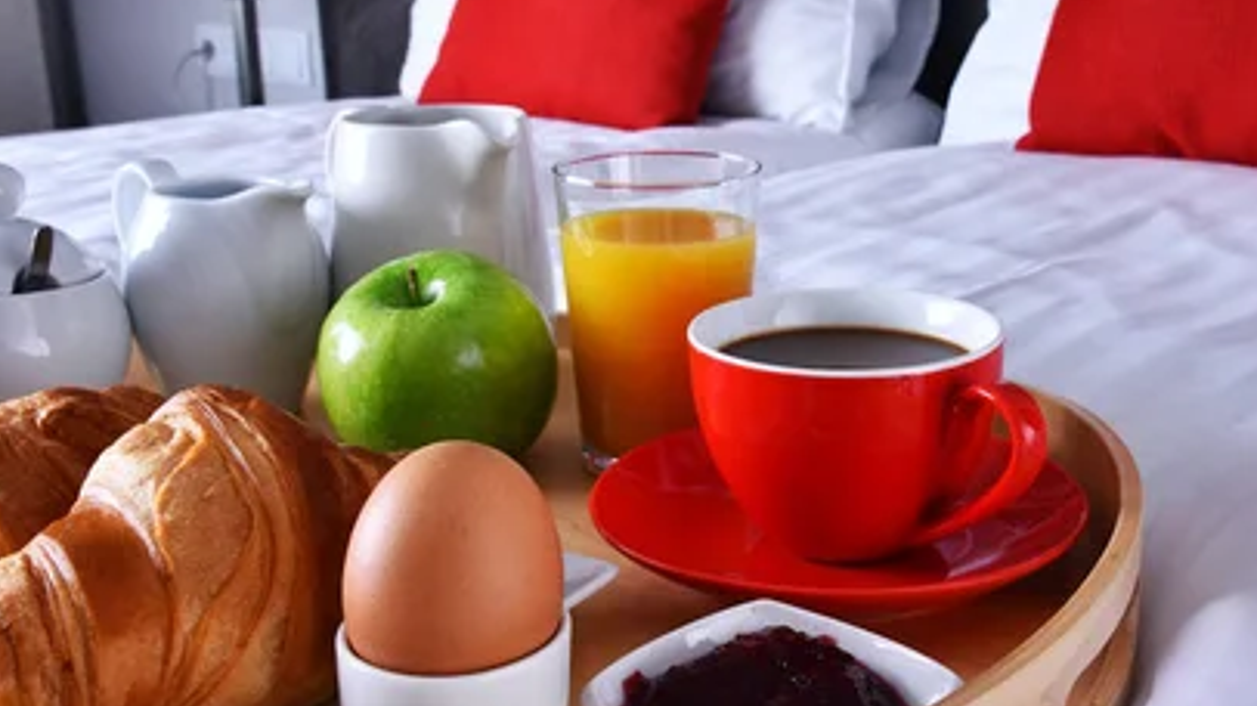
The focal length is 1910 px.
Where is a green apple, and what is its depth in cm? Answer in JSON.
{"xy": [438, 357], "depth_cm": 64.7}
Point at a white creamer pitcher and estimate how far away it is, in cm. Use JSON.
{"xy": [221, 280], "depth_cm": 68.2}
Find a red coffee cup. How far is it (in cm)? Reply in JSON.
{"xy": [859, 416], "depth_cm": 55.8}
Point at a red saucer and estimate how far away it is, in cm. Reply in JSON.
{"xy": [744, 562], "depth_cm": 58.3}
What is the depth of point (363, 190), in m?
0.730
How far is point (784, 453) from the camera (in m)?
0.570
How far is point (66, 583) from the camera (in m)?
0.488
